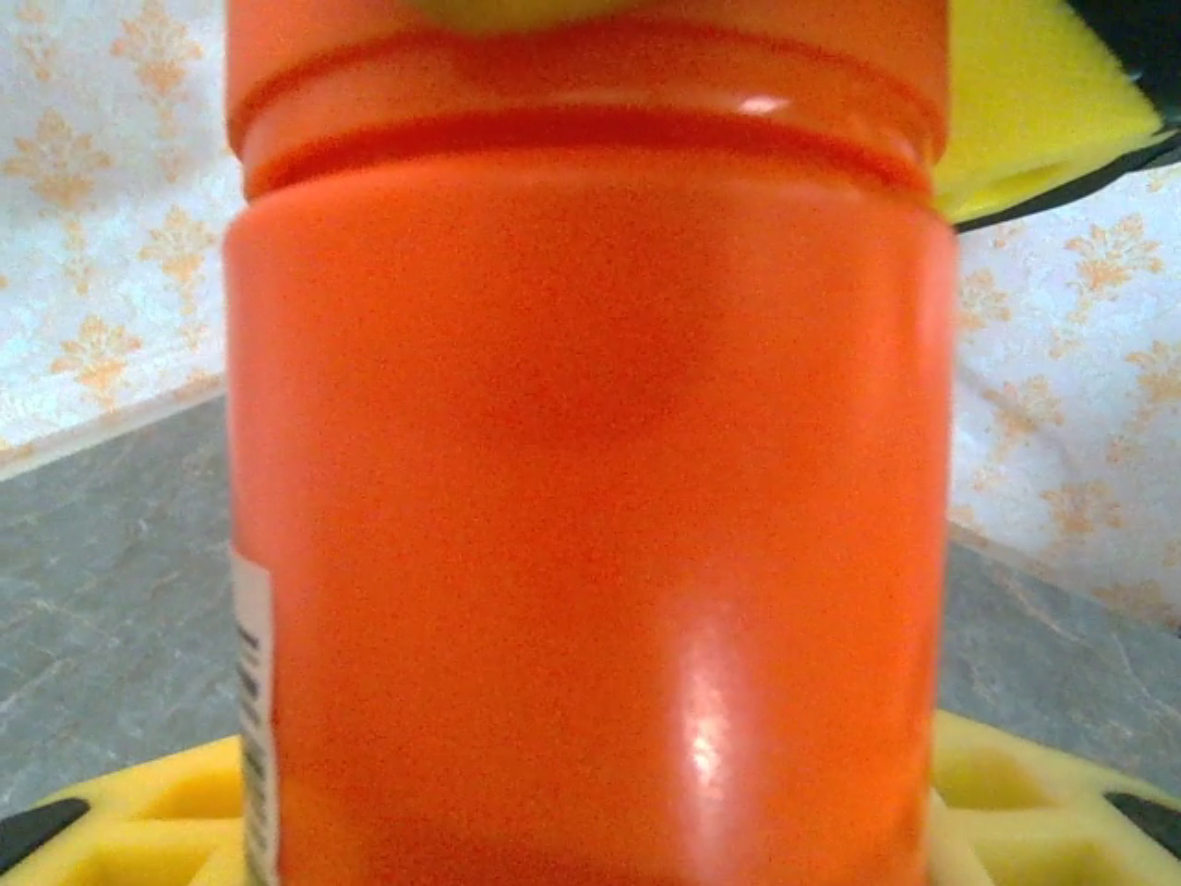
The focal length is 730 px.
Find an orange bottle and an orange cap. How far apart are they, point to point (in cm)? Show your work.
Orange bottle: pixel (593, 294), depth ≈ 4.3 cm
Orange cap: pixel (325, 72), depth ≈ 4.7 cm
Offset across the image ≈ 2.3 cm
Depth offset = 4.7 − 4.3 = 0.4 cm
Total distance = √(offset across the image² + depth offset²) = √(2.3² + 0.4²) = 2.3 cm
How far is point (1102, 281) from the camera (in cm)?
50.4
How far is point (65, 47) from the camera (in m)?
0.406
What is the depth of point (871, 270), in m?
0.047
